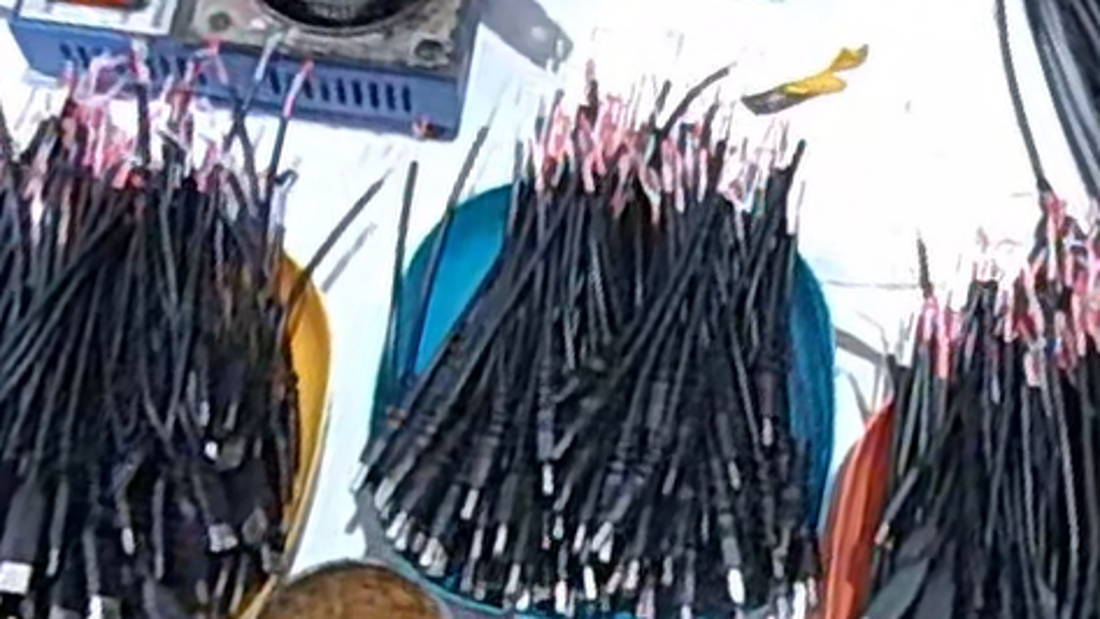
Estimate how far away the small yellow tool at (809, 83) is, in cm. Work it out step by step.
Edge pixels: (750, 113), (869, 55)
Real span parallel to the image plane ≈ 4.8 cm
Apparent span = √((869 - 750)² + (113 - 55)²) = 132 px
Focal length ≈ 1530 px
Distance = focal length × real span / apparent span = 1530 × 4.8 / 132 = 55.6 cm
